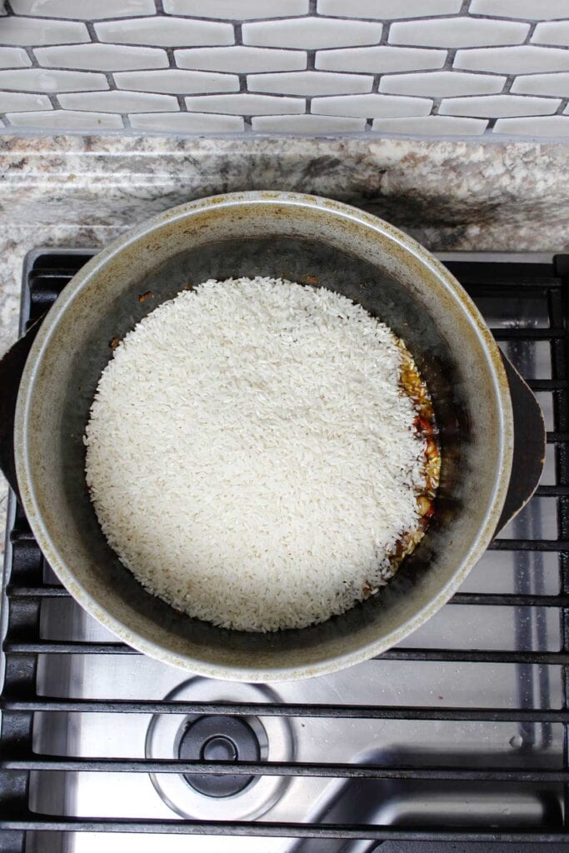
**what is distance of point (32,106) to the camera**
0.705 metres

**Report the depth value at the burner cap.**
0.723 metres

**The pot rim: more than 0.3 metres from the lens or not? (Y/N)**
Y

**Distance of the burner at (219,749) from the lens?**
0.723 metres

